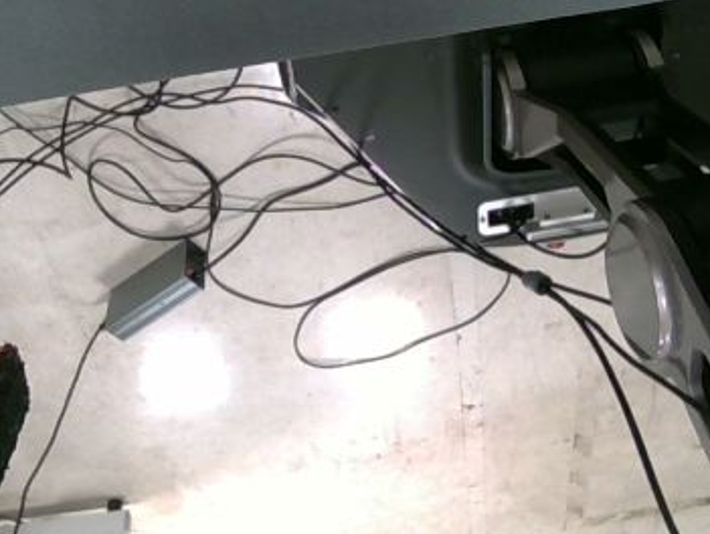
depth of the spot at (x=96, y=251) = 1316 millimeters.
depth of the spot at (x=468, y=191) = 948 millimeters.
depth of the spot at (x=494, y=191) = 951 millimeters.
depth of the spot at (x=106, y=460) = 1721 millimeters.
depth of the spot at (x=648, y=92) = 780 millimeters.
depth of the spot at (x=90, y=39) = 191 millimeters.
